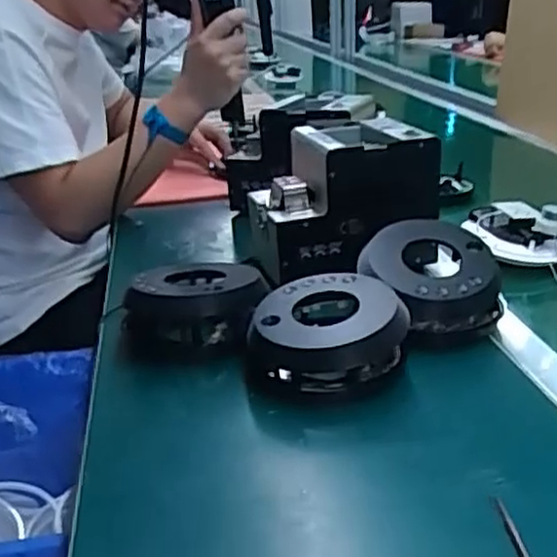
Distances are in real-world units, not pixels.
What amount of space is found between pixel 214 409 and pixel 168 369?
7.5 cm

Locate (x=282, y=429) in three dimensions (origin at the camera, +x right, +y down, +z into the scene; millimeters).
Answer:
(3, 112, 524)

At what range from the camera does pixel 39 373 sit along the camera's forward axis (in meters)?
1.02

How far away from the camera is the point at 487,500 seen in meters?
0.42

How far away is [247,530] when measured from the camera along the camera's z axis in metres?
0.42

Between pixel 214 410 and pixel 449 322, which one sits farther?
pixel 449 322

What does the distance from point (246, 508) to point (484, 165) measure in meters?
1.24

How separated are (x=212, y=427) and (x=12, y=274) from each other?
699 mm

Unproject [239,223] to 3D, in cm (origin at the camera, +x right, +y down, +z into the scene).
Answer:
(-5.5, -7.7, 102.0)

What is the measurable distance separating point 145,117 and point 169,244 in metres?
0.19

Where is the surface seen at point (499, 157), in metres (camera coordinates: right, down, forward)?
(0.452, -0.248, 1.457)

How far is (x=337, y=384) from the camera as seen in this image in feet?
1.77

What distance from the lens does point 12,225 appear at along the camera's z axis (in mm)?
1092

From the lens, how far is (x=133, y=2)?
1.09m

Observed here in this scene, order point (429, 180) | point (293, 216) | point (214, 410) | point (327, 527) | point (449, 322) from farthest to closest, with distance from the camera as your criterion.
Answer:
point (429, 180)
point (293, 216)
point (449, 322)
point (214, 410)
point (327, 527)

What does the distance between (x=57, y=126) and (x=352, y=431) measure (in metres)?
0.65

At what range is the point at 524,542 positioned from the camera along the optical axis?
38.9 centimetres

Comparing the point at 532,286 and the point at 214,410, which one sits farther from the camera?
the point at 532,286

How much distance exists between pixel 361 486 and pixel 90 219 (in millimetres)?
680

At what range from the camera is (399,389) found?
547 mm

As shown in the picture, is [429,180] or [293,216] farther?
[429,180]

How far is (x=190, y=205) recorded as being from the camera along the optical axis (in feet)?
3.54

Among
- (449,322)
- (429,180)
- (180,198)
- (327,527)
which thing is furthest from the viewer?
(180,198)
